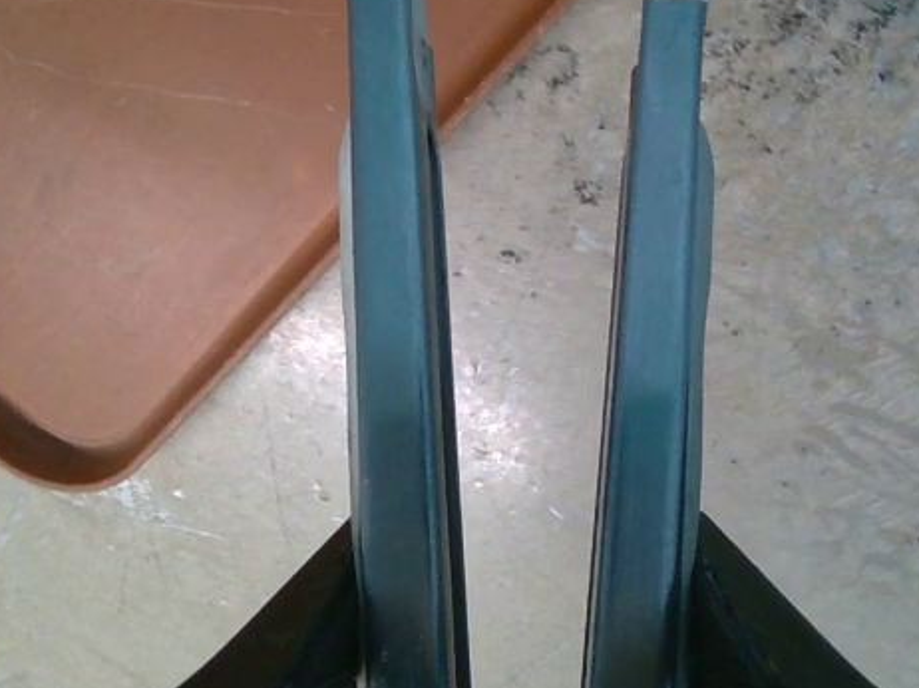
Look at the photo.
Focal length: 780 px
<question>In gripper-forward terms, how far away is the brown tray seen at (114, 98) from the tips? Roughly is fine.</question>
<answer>roughly 5 inches</answer>
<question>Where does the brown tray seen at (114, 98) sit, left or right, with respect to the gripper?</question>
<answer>left</answer>
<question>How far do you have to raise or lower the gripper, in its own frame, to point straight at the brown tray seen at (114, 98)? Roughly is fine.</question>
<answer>up: 1 inch</answer>
